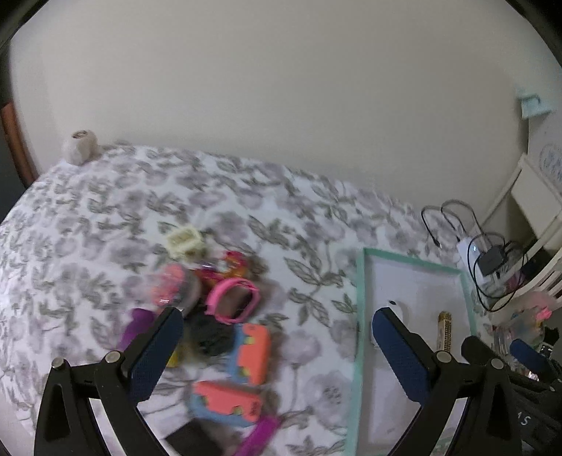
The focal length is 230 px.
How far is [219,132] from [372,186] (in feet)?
1.263

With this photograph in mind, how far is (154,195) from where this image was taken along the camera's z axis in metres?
0.382

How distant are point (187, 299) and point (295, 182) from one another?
318 millimetres

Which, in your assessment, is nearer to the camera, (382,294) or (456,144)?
(382,294)

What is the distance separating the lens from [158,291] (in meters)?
0.228

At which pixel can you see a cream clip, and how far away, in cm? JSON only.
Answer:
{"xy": [183, 240], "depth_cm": 29.4}

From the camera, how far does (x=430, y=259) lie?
366 mm

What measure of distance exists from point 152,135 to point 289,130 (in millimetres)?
376

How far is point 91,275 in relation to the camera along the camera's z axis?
0.826 feet

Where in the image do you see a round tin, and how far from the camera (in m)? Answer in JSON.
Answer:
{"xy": [171, 286], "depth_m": 0.223}

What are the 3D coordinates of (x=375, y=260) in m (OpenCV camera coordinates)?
(0.151, 0.049, 0.335)

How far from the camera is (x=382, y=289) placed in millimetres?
308

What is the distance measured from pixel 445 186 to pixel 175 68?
713 millimetres

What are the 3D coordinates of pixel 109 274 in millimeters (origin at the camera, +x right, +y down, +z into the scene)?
(-258, 64, 262)

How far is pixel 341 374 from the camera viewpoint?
22.3 centimetres

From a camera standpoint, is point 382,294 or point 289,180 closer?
point 382,294

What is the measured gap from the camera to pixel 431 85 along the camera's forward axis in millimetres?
316

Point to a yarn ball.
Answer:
(80, 146)

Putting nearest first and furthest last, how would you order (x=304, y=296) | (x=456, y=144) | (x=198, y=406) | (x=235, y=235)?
(x=198, y=406) < (x=304, y=296) < (x=235, y=235) < (x=456, y=144)

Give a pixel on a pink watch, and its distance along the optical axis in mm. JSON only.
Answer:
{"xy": [233, 298], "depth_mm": 274}

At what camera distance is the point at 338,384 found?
0.214m
